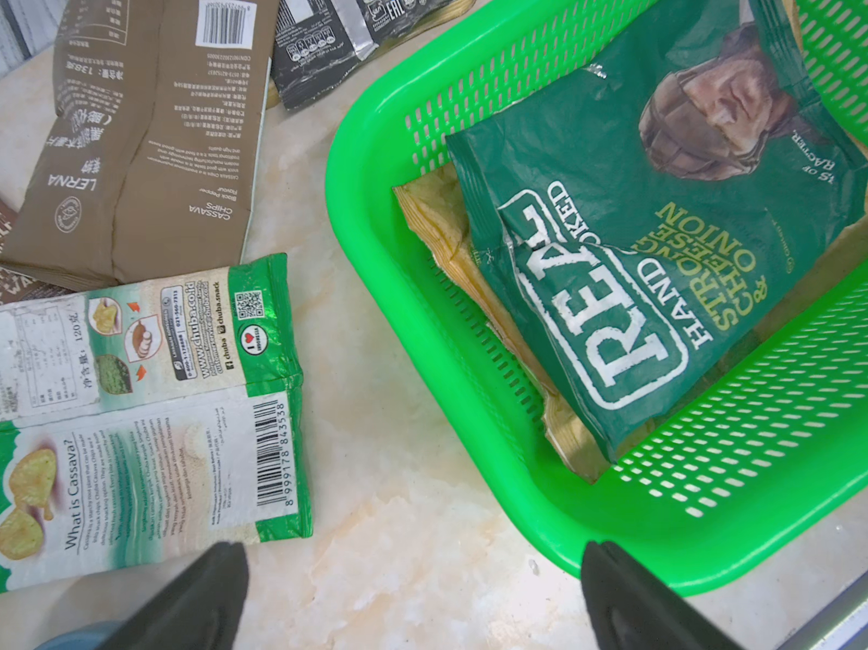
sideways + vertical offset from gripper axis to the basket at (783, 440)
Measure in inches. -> The sideways and vertical offset from the gripper's axis to the basket at (783, 440) is 6.9 in to the right and 1.0 in down.
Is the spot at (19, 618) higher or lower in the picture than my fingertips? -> In the picture, the spot at (19, 618) appears lower than the fingertips.
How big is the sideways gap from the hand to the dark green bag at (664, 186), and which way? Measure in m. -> About 0.157 m to the right.
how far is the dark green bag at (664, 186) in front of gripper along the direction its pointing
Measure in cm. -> 17.0 cm forward.
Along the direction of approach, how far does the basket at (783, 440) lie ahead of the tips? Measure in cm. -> About 6.7 cm along the axis.
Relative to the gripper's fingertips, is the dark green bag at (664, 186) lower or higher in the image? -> The dark green bag at (664, 186) is higher in the image.
